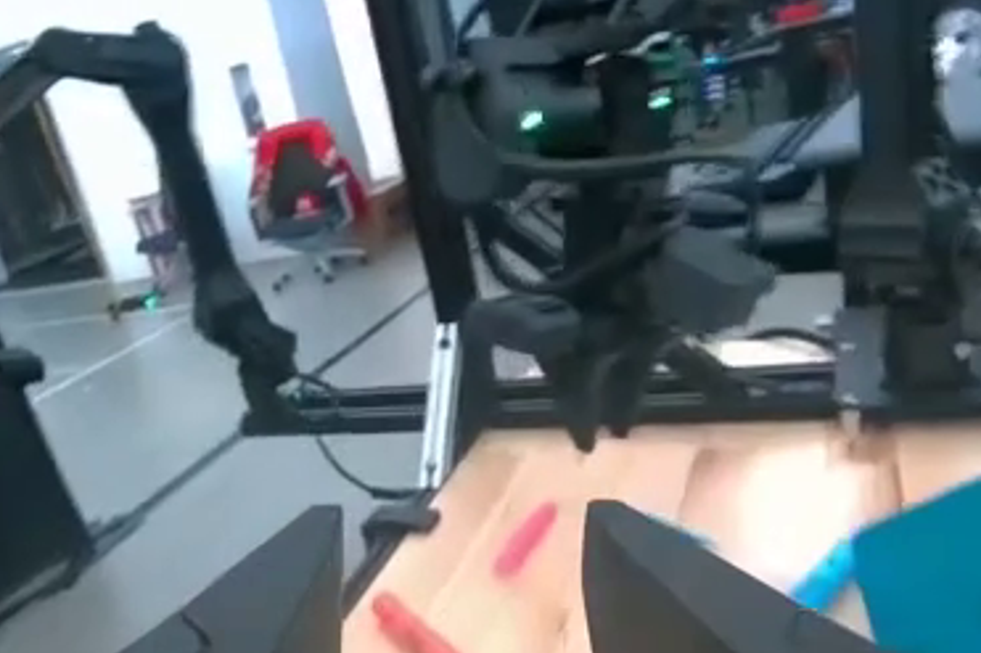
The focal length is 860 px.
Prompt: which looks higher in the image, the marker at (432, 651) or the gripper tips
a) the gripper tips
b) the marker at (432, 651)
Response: a

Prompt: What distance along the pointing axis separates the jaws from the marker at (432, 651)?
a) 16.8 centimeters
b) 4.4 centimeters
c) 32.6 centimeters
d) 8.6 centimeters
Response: c

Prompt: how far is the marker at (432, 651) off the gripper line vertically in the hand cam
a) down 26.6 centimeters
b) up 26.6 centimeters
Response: a

